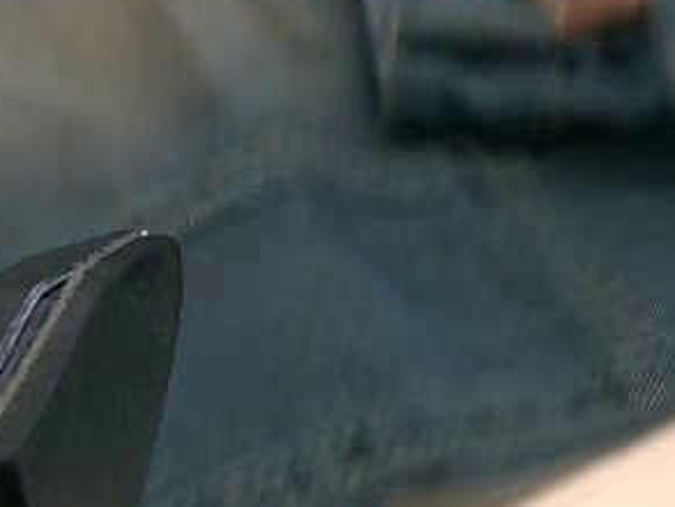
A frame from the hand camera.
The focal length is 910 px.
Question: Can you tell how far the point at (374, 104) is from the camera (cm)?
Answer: 22.4 cm

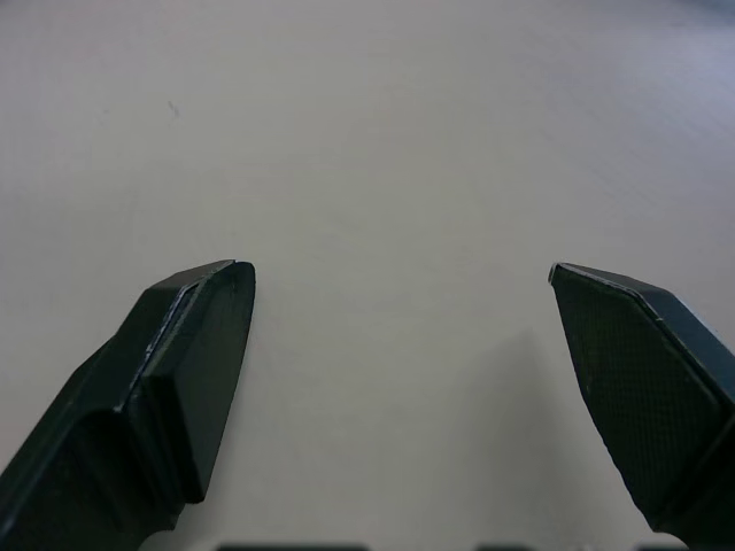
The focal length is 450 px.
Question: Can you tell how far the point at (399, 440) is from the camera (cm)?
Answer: 9.1 cm

